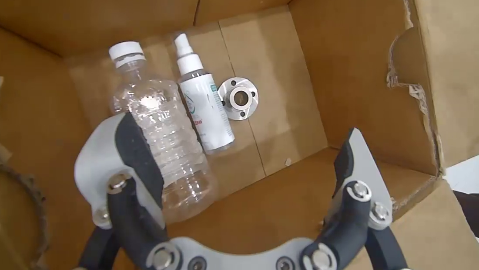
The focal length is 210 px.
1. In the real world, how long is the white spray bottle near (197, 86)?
5.3 inches, roughly.
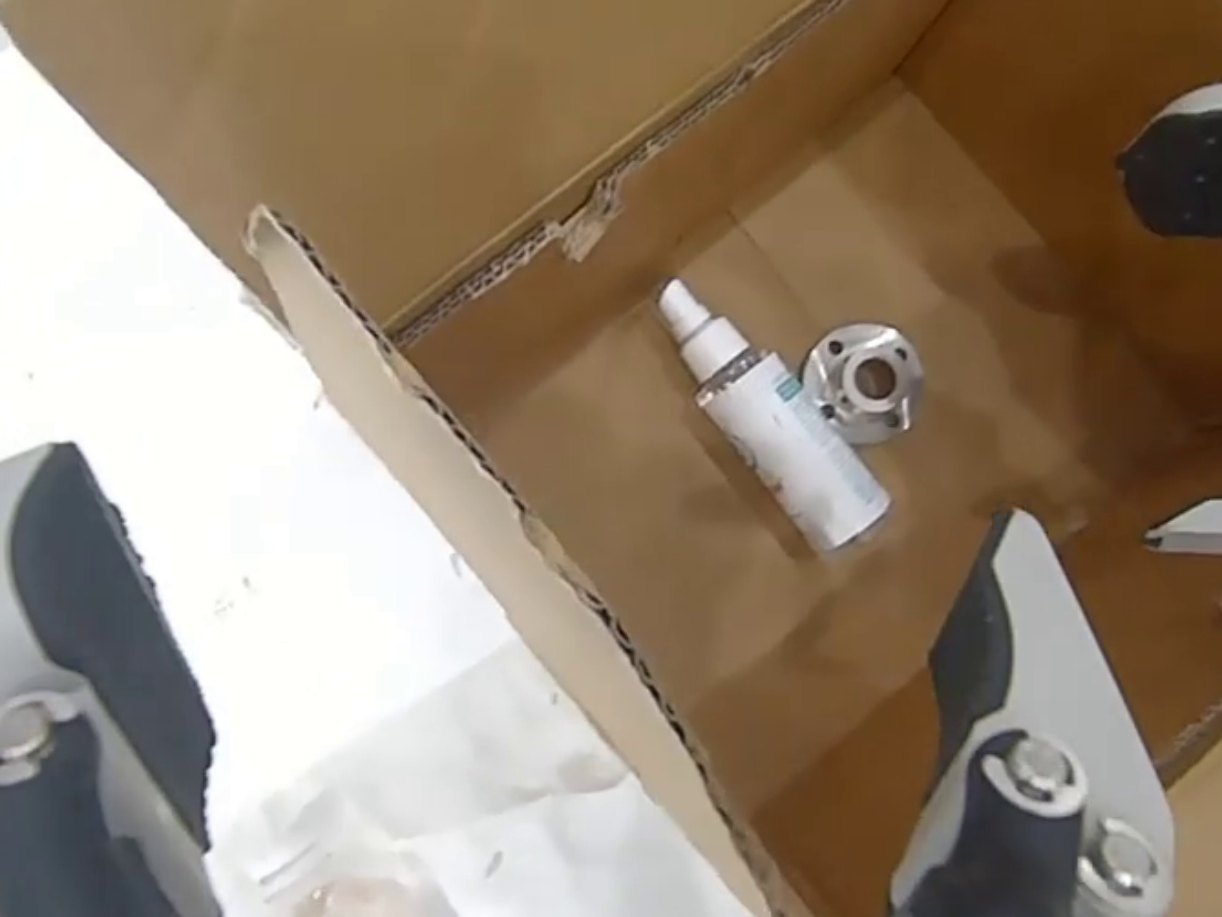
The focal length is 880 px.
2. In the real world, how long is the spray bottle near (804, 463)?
5.3 inches, roughly.
